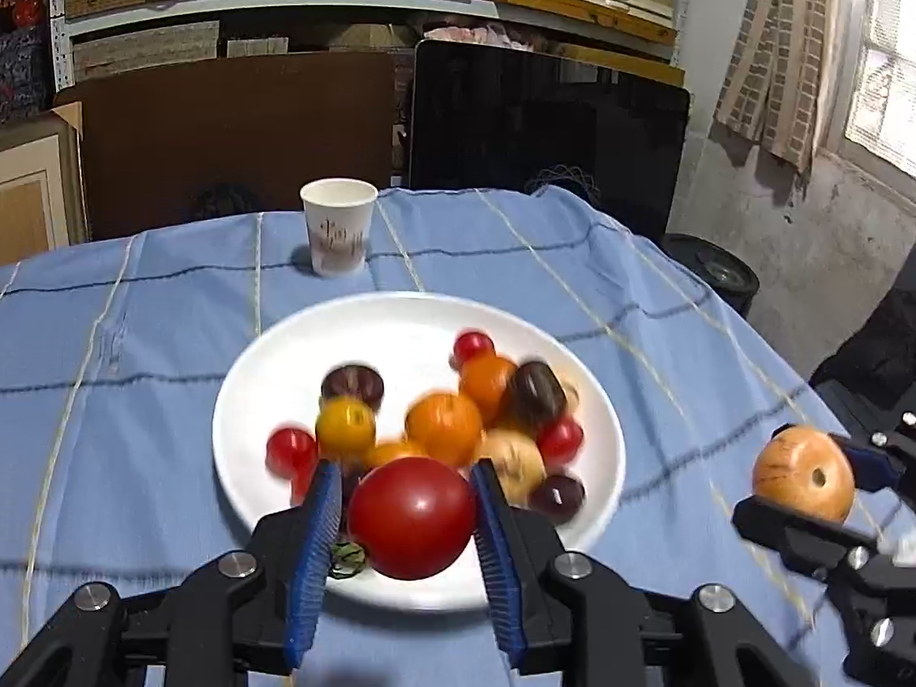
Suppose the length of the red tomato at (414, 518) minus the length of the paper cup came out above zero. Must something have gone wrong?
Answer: Yes
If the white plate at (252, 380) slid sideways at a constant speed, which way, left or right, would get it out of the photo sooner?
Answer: Left
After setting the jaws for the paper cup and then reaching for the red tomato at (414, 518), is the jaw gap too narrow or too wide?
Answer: Too wide
